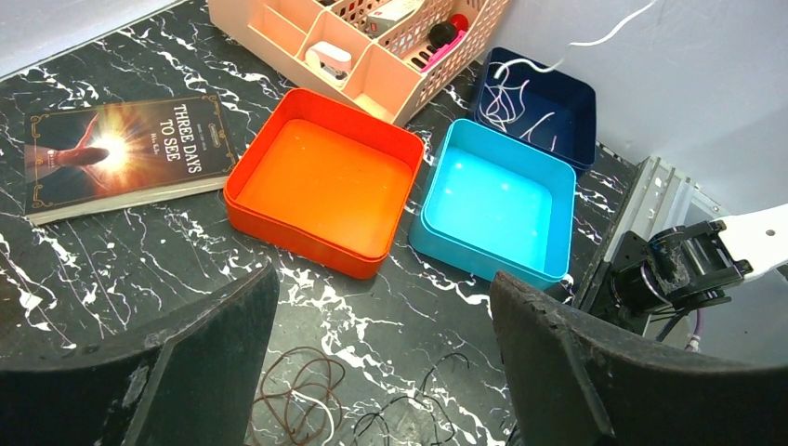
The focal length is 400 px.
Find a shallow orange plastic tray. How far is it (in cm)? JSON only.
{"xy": [321, 178], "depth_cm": 50.4}
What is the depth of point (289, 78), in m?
0.572
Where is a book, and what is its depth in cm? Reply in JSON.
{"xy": [129, 153], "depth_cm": 45.0}
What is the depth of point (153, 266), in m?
0.411
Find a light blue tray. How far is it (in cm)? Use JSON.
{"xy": [491, 227], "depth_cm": 53.3}
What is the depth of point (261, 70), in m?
0.571
